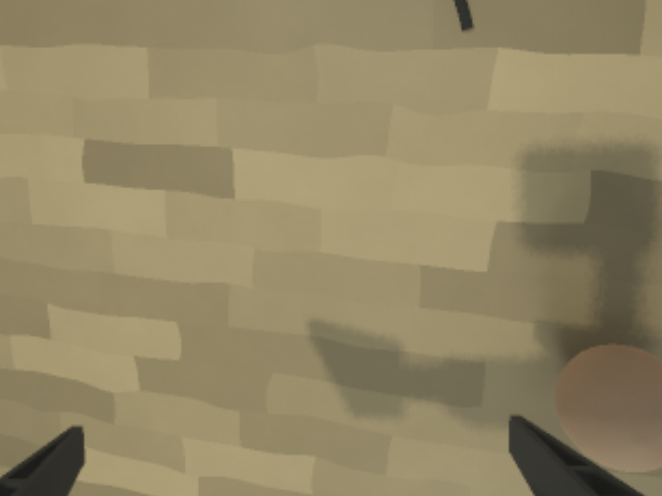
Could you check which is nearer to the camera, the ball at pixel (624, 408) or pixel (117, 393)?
Comparing how far the ball at pixel (624, 408) and pixel (117, 393) are from the camera, the nearer is the ball at pixel (624, 408).
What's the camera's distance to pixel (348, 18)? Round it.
The depth of pixel (348, 18) is 0.28 metres.
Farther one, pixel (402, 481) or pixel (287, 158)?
Measured from the camera, the farther of pixel (402, 481) and pixel (287, 158) is pixel (402, 481).
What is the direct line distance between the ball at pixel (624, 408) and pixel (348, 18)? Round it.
The estimated distance from pixel (348, 18) to the ball at pixel (624, 408) is 0.22 metres.
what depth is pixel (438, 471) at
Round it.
The range from the camera to pixel (438, 471) is 0.36 metres.
